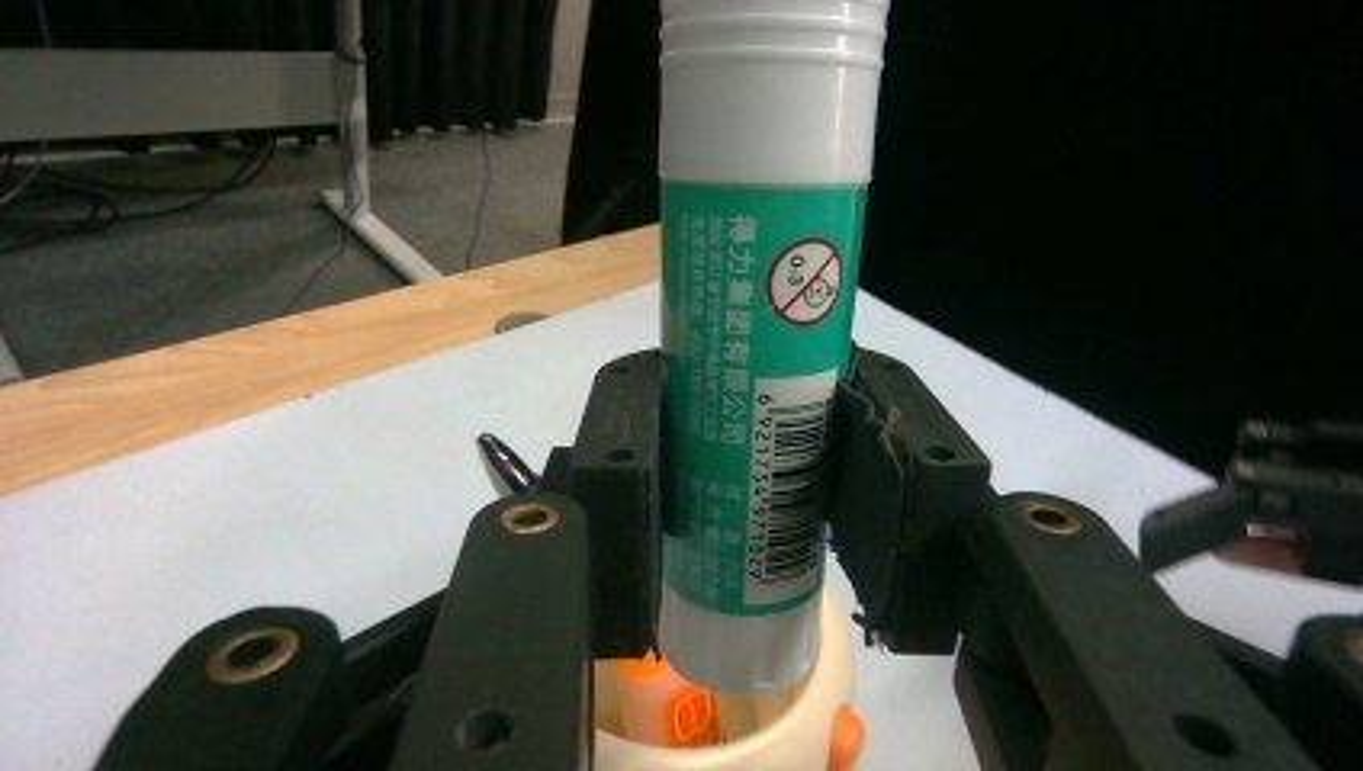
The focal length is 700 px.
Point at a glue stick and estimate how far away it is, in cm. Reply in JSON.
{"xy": [769, 59], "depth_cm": 7.7}
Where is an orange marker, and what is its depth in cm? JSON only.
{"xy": [670, 708], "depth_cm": 17.4}
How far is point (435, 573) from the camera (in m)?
0.272
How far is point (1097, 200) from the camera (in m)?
0.721
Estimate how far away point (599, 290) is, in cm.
51.5
